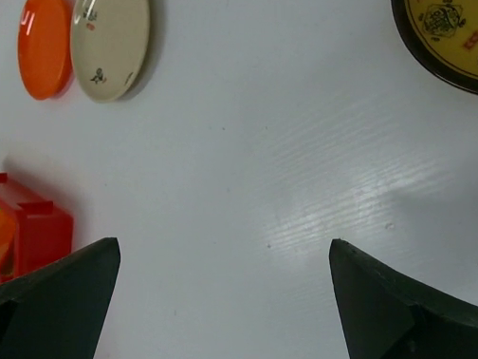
Quick question: the cream plate located at column 111, row 16 or the yellow-motif plate located at column 463, row 24, which is farther from the gripper's fingertips? -> the cream plate
Someone wants to drag the red plastic bin located at column 44, row 226 to the yellow-motif plate located at column 463, row 24. Do they drag it right or left in the picture? -> right
Assess: does a 10 cm forward motion of the gripper take the fingertips past the red plastic bin located at column 44, row 226? True or false? -> false
Toward the cream plate located at column 111, row 16 in the image: is the red plastic bin located at column 44, row 226 moved up or down? -> up
